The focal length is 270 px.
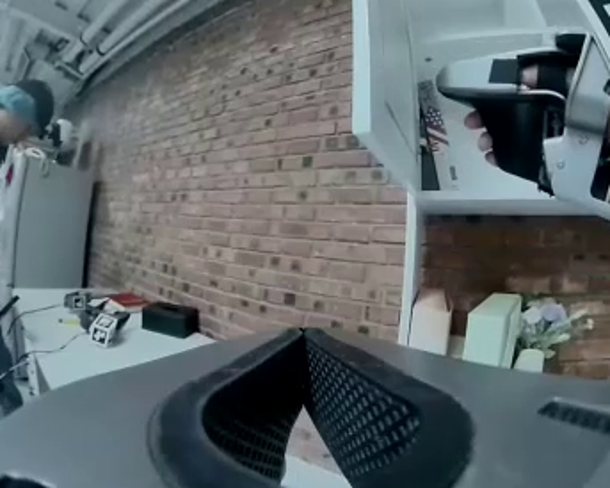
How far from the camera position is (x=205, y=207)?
1111 millimetres

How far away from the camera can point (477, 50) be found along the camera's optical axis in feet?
1.20

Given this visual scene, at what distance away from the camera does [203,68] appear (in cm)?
116.9

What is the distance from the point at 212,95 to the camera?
3.678ft

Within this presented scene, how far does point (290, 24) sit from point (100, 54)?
1762mm

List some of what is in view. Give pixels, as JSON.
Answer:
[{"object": "door", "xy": [379, 29]}]

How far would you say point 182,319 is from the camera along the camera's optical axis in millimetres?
990

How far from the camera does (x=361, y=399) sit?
3.06 inches

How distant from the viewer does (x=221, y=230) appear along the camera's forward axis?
3.486ft

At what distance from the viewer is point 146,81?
4.758ft

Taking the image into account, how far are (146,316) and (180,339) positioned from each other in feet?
0.55

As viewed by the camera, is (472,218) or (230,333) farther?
(230,333)

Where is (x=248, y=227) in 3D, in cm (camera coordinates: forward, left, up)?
(99.8, 21.3, 6.1)

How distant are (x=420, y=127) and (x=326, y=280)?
0.53 metres

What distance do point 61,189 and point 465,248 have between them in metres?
2.21

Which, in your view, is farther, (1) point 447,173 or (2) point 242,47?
(2) point 242,47

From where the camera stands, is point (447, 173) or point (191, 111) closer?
point (447, 173)

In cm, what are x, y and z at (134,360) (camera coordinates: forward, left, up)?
(76.2, 53.3, -38.8)
